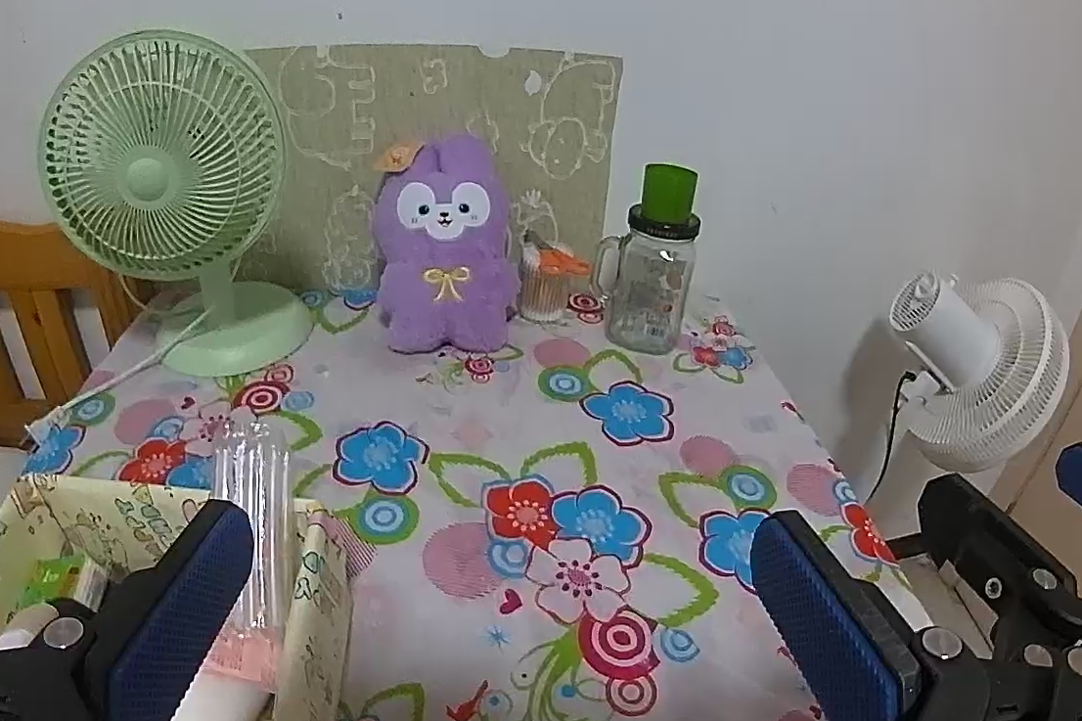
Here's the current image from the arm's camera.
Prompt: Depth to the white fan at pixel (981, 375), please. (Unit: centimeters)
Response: Its depth is about 60.4 cm.

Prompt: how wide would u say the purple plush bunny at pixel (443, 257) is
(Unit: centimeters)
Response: Something like 13.1 cm.

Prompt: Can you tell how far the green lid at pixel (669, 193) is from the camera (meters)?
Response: It's about 0.538 m away.

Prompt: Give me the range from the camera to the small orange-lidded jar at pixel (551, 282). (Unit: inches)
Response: About 24.7 in from the camera.

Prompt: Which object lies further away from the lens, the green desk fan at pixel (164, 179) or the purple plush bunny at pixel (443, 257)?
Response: It would be the purple plush bunny.

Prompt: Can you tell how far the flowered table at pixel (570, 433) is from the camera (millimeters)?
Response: Looks like 496 mm.

